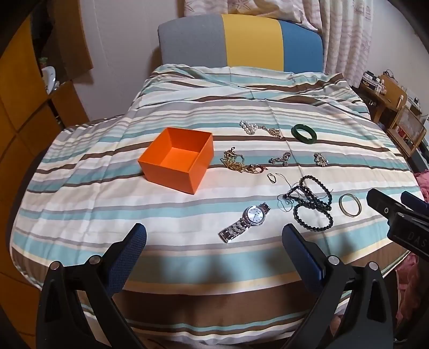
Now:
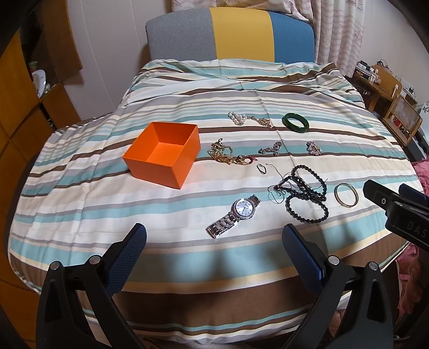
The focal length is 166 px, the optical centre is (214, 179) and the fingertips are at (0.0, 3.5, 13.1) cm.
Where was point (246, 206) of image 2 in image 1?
[257, 213]
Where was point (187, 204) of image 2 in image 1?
[201, 210]
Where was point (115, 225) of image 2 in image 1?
[127, 226]
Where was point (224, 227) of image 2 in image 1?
[235, 233]
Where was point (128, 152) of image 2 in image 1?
[143, 155]
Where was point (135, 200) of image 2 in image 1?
[148, 203]
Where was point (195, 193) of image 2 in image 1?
[208, 199]
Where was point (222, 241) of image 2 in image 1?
[234, 245]
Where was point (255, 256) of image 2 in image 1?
[263, 260]
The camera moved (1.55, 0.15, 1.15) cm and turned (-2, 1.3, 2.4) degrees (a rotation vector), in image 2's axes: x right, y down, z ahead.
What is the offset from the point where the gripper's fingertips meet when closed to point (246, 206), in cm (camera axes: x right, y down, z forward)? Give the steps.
Same point in image 1: (257, 213)
Lens distortion: small
Corrected for the turn = (257, 213) rotated by (2, -1.3, -2.4) degrees = (254, 205)
Parallax in x = 254 - 246 = 8 px, too small to triangulate
Depth by eye: about 24.5 cm
Right of the camera = (x - centre x) * depth / focal length = (246 - 214) * 24.5 / 166 = 4.7 cm
Down from the camera = (y - centre y) * depth / focal length = (206 - 179) * 24.5 / 166 = 4.0 cm
From the fingertips = (right, down, depth) - fingertips = (4.7, 4.0, 24.5) - (0.0, 3.5, 13.1) = (4.7, 0.5, 11.4) cm
Between the fingers? no
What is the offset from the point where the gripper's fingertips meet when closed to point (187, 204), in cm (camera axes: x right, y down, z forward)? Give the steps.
Same point in image 1: (201, 210)
Lens distortion: too large to triangulate
Depth by eye: about 25.2 cm
Right of the camera = (x - centre x) * depth / focal length = (187 - 214) * 25.2 / 166 = -4.1 cm
Down from the camera = (y - centre y) * depth / focal length = (204 - 179) * 25.2 / 166 = 3.8 cm
From the fingertips = (right, down, depth) - fingertips = (-4.1, 3.8, 25.2) - (0.0, 3.5, 13.1) = (-4.1, 0.3, 12.1) cm
Between the fingers? no
